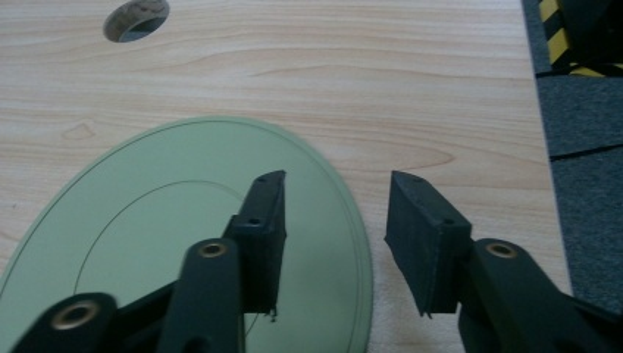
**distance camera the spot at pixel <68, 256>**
139 mm

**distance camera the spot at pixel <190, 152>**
160 mm

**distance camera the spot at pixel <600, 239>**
709 mm

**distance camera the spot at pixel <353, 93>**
167 mm

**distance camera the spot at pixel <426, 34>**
179 mm

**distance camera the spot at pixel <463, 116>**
151 mm

